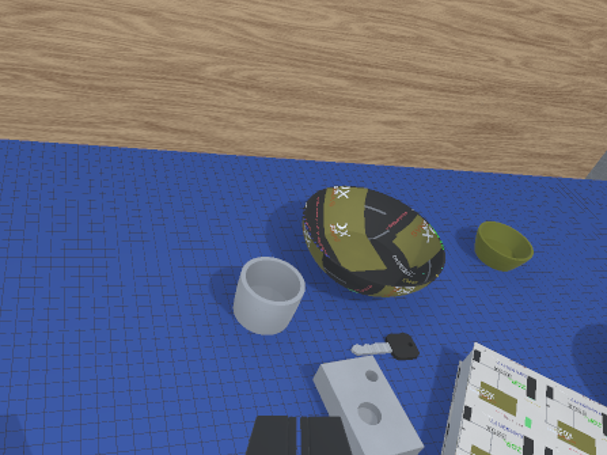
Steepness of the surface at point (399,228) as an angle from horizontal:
55°
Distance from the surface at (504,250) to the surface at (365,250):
15.7 cm
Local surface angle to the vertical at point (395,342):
89°
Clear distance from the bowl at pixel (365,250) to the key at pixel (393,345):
2.8 cm
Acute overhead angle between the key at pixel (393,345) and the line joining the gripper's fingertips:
17°
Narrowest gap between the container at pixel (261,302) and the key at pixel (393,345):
4.9 cm
